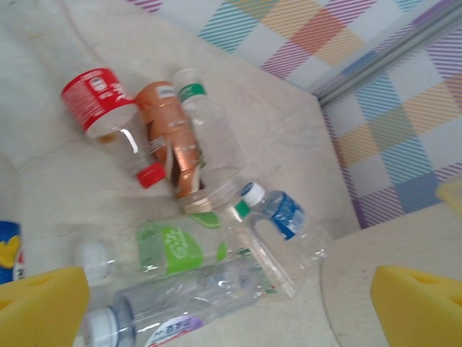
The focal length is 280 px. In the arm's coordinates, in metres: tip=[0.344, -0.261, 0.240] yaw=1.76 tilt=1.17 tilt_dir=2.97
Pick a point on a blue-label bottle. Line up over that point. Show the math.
Blue-label bottle: pixel (286, 215)
Spot straight below the gripper: (59, 329)
Error right in the picture: about 0.225 m
Error up in the picture: about 0.144 m
Picture right, in the arm's axes = (cos(yaw), sin(yaw)) = (cos(1.76), sin(1.76)) = (-0.188, 0.982)
Picture up, in the arm's axes = (-sin(yaw), cos(yaw)) = (-0.982, -0.188)
Move = error right * picture right + error up * picture up = 0.225 * (-0.188, 0.982) + 0.144 * (-0.982, -0.188) = (-0.184, 0.194) m
Target = tip + move = (0.344, -0.261) + (-0.184, 0.194) = (0.160, -0.067) m
Length of the move = sqrt((-0.184)^2 + 0.194^2) = 0.267 m
Lined up to begin with (within 0.02 m)? 0.267 >= 0.02, so no
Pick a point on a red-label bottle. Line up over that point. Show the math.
Red-label bottle: pixel (99, 101)
Spot straight below the gripper: (59, 329)
Error right in the picture: about -0.035 m (as if seen from straight overhead; perspective puts the point's pixel right of the landing spot)
Error up in the picture: about 0.189 m
Picture right, in the arm's axes = (cos(yaw), sin(yaw)) = (cos(1.76), sin(1.76)) = (-0.188, 0.982)
Picture up, in the arm's axes = (-sin(yaw), cos(yaw)) = (-0.982, -0.188)
Move = error right * picture right + error up * picture up = -0.035 * (-0.188, 0.982) + 0.189 * (-0.982, -0.188) = (-0.179, -0.070) m
Target = tip + move = (0.344, -0.261) + (-0.179, -0.070) = (0.165, -0.331) m
Length of the move = sqrt((-0.179)^2 + (-0.070)^2) = 0.192 m
Lined up to begin with (within 0.02 m)? 0.192 >= 0.02, so no
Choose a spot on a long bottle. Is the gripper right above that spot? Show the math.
Long bottle: pixel (189, 309)
Spot straight below the gripper: (59, 329)
Error right in the picture: about 0.090 m
Error up in the picture: about 0.017 m
Picture right, in the arm's axes = (cos(yaw), sin(yaw)) = (cos(1.76), sin(1.76)) = (-0.188, 0.982)
Picture up, in the arm's axes = (-sin(yaw), cos(yaw)) = (-0.982, -0.188)
Move = error right * picture right + error up * picture up = 0.090 * (-0.188, 0.982) + 0.017 * (-0.982, -0.188) = (-0.034, 0.085) m
Target = tip + move = (0.344, -0.261) + (-0.034, 0.085) = (0.310, -0.176) m
Length of the move = sqrt((-0.034)^2 + 0.085^2) = 0.092 m
Lined up (within 0.02 m)? 0.092 >= 0.02, so no
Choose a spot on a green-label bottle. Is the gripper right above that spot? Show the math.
Green-label bottle: pixel (167, 249)
Spot straight below the gripper: (59, 329)
Error right in the picture: about 0.059 m
Error up in the picture: about 0.064 m
Picture right, in the arm's axes = (cos(yaw), sin(yaw)) = (cos(1.76), sin(1.76)) = (-0.188, 0.982)
Picture up, in the arm's axes = (-sin(yaw), cos(yaw)) = (-0.982, -0.188)
Move = error right * picture right + error up * picture up = 0.059 * (-0.188, 0.982) + 0.064 * (-0.982, -0.188) = (-0.074, 0.046) m
Target = tip + move = (0.344, -0.261) + (-0.074, 0.046) = (0.270, -0.215) m
Length of the move = sqrt((-0.074)^2 + 0.046^2) = 0.087 m
Lined up (within 0.02 m)? 0.087 >= 0.02, so no
